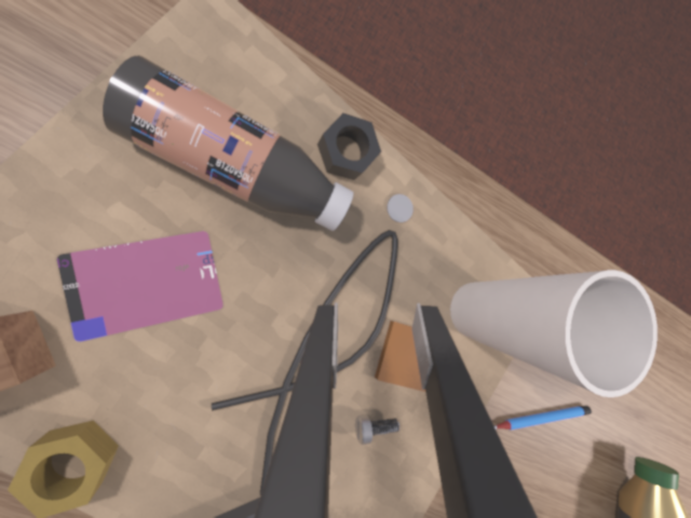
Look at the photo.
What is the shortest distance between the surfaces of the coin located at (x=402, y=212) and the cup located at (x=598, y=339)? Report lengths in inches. 3 in
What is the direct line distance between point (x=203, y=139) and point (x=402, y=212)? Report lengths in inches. 6 in
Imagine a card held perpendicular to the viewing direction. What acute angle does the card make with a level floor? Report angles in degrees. 17°
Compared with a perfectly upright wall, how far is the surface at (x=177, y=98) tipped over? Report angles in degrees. 77°
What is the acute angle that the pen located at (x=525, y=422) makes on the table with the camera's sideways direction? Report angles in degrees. 1°
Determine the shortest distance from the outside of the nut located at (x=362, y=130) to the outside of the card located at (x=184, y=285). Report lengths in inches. 4 in
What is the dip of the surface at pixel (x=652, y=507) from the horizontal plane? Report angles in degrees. 64°
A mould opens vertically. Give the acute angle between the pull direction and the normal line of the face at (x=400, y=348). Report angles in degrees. 0°
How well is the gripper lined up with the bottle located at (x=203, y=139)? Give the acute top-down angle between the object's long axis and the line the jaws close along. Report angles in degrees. 25°
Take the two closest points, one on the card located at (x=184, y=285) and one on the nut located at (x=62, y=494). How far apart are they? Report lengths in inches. 2 in
